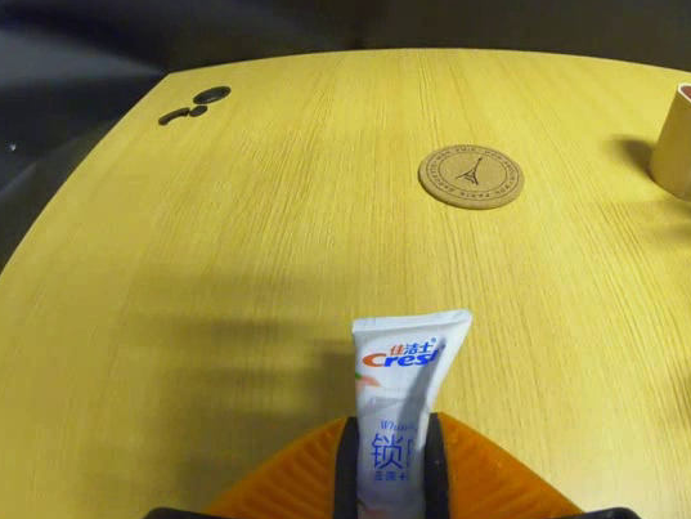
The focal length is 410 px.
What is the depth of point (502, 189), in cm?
33.8
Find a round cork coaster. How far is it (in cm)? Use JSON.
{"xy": [467, 173], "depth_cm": 35.2}
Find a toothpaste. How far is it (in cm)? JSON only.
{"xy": [404, 344], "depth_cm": 14.0}
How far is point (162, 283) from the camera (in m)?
0.269
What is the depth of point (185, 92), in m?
0.491
